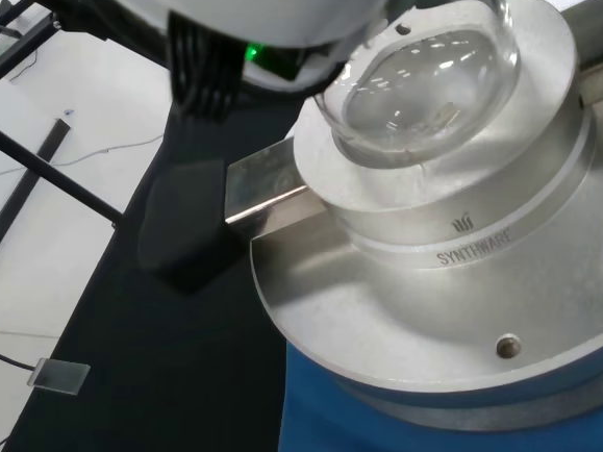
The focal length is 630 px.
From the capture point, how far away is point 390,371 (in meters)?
0.159

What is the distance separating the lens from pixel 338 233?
193mm

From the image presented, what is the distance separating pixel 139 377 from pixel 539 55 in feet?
0.872

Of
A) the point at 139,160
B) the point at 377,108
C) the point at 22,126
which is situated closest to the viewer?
the point at 377,108

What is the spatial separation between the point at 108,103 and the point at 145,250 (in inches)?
91.40

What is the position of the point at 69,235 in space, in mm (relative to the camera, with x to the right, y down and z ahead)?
(-735, 32, 2045)

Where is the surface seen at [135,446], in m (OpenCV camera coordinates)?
(-0.081, 0.108, 0.314)

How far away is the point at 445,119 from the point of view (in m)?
0.157

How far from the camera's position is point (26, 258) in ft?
6.875

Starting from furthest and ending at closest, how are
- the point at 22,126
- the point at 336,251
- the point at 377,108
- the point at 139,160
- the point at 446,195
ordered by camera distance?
the point at 22,126
the point at 139,160
the point at 336,251
the point at 377,108
the point at 446,195

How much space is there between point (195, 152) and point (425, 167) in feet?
1.010

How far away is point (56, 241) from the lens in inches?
81.29

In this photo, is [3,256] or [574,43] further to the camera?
[3,256]

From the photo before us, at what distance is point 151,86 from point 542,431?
7.440 ft

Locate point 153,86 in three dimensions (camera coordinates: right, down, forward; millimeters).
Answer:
(-521, -491, 2276)

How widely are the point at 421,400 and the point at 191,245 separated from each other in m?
0.080

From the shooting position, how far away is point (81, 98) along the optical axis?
251.3 centimetres

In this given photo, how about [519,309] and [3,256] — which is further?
[3,256]

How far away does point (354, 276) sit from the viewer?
0.182 metres

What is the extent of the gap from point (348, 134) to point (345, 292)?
0.044 meters

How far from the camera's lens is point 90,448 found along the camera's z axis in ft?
1.081

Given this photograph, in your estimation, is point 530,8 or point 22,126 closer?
point 530,8

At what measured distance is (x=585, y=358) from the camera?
0.139 metres
